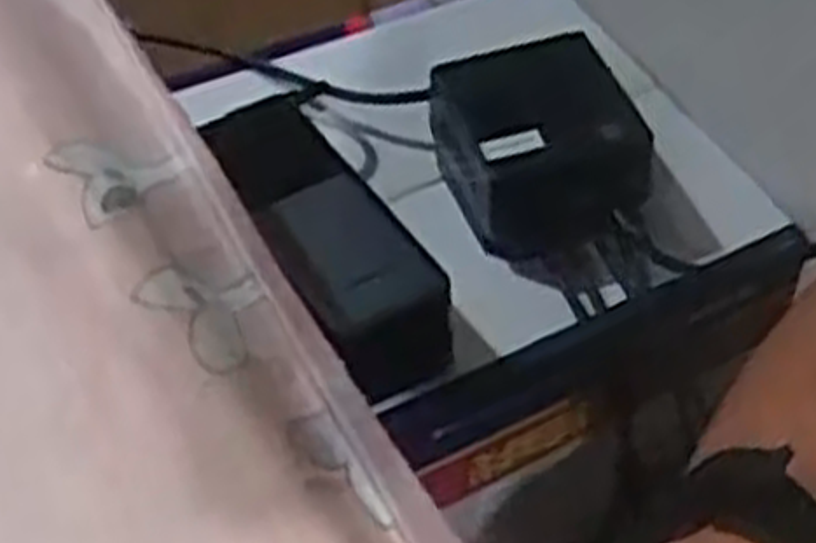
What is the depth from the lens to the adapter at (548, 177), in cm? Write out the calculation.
Edges: (442, 175), (648, 126)
Physical size across the line of sight ≈ 9.2 cm
Size in the image = √((648 - 442)² + (175 - 126)²) = 212 px
Focal length ≈ 1320 px
Distance = focal length × physical size / size in the image = 1320 × 9.2 / 212 = 57.3 cm
